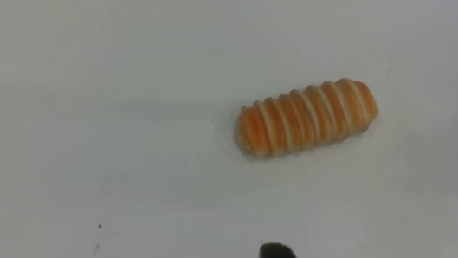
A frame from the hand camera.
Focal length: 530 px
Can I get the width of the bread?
2.3 in
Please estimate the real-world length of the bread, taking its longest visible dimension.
I'd put the bread at 5.8 in.
